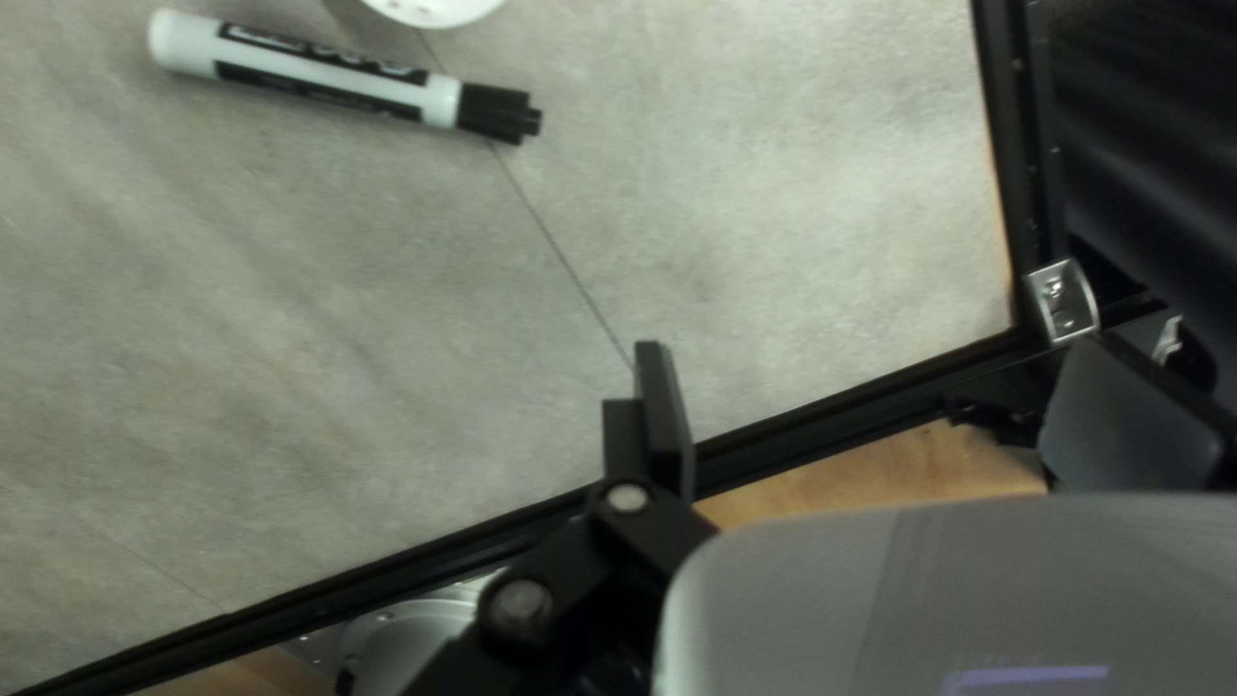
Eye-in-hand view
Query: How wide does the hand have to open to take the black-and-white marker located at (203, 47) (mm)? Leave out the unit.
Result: 16
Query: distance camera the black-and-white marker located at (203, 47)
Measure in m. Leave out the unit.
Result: 0.209
